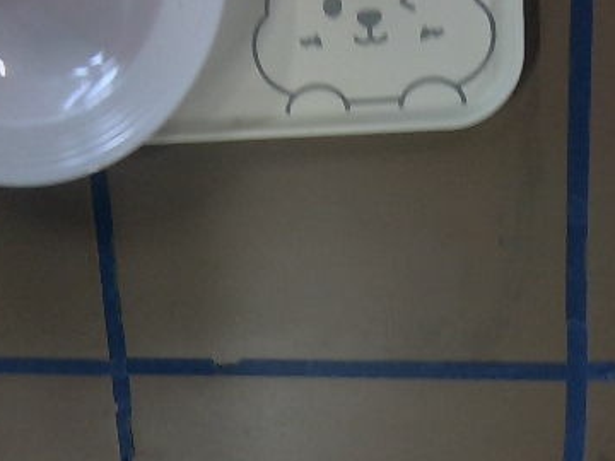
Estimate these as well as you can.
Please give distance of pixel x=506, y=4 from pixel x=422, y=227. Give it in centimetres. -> 11.1 cm
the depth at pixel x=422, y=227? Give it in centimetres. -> 38.7 cm
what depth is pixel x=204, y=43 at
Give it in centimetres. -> 38.7 cm
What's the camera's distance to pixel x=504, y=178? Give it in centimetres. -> 37.3 cm
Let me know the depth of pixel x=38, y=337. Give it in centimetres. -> 45.1 cm
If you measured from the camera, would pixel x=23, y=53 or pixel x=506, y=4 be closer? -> pixel x=506, y=4
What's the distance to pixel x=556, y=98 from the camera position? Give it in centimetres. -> 36.0 cm
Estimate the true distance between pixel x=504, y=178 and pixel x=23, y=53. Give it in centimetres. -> 25.2 cm
